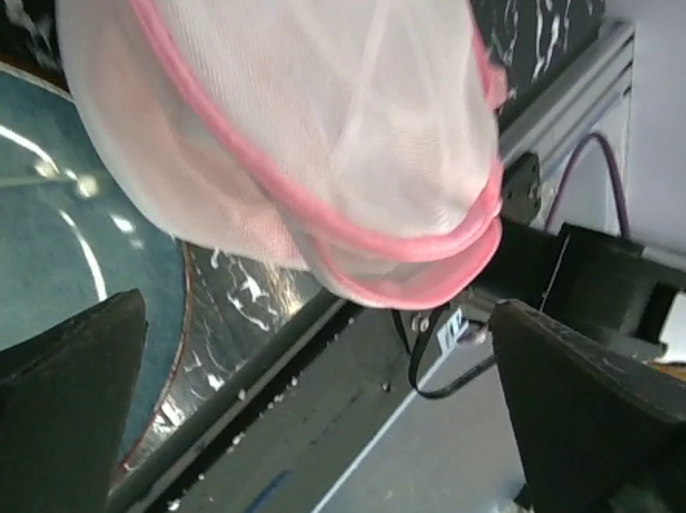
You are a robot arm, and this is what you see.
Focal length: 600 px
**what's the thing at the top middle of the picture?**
a white mesh bag with pink trim

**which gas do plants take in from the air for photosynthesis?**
carbon dioxide

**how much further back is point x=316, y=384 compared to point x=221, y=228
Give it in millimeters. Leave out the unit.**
194

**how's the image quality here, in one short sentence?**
it's a bit soft and grainy, with some bright glare on shiny surfaces.

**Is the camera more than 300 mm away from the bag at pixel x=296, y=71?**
no

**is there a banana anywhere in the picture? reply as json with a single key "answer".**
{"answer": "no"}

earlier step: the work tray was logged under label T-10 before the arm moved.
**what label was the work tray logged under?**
T-10

